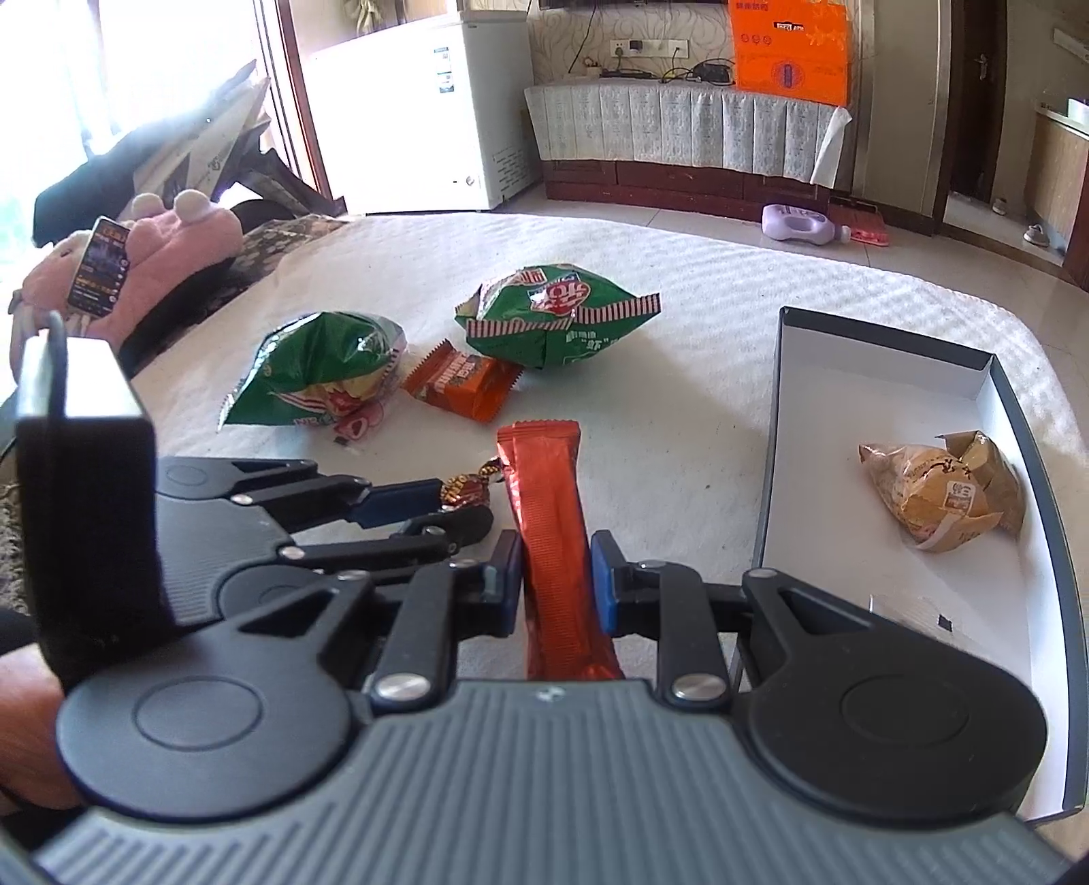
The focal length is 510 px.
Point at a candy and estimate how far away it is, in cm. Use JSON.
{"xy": [546, 314], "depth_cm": 29.0}
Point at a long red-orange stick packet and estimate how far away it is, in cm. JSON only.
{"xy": [538, 453], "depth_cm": 15.9}
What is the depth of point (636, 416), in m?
0.310
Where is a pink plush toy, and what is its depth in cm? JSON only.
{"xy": [198, 235], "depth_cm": 53.0}
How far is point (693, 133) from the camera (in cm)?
159.2
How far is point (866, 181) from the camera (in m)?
1.690
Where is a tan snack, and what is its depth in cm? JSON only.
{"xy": [924, 487], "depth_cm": 18.5}
